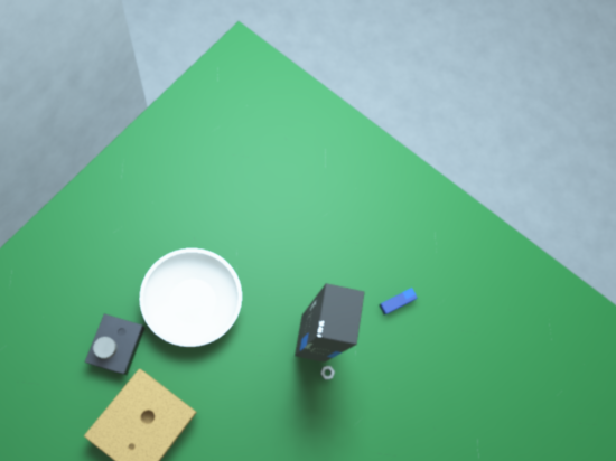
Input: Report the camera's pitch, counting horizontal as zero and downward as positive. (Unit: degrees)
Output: 69
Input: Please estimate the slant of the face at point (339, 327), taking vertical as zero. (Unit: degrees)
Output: 90
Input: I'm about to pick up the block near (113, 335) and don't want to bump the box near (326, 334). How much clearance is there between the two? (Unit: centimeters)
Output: 20.2
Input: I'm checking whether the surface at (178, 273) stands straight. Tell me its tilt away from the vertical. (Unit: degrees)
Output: 60
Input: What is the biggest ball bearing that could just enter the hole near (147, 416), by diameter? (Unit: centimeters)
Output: 1.7
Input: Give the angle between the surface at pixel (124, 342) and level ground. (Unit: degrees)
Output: 0
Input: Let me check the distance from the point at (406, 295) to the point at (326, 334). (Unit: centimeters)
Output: 24.1
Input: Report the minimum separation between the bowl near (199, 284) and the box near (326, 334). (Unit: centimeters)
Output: 8.5
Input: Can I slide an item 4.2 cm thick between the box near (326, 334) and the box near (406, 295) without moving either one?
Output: Yes.
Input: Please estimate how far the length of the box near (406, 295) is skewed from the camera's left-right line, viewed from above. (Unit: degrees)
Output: 27
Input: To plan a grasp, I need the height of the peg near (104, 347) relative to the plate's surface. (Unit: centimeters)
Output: 1.4
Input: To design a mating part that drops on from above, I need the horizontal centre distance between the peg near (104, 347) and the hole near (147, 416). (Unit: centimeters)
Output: 10.1
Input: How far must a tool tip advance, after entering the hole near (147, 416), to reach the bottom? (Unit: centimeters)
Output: 1.9
